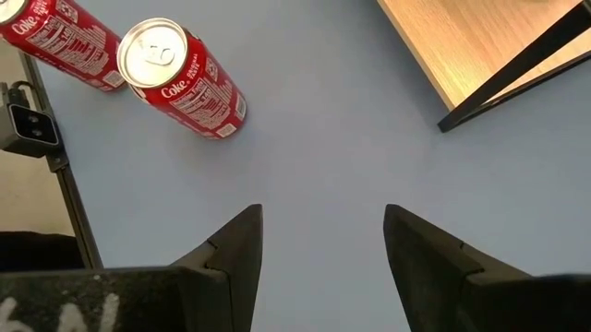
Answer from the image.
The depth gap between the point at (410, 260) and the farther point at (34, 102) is 27 centimeters.
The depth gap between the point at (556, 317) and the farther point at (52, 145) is 28 centimeters.
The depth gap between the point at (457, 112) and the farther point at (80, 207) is 9 centimeters.
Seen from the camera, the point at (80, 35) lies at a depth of 27 centimeters.
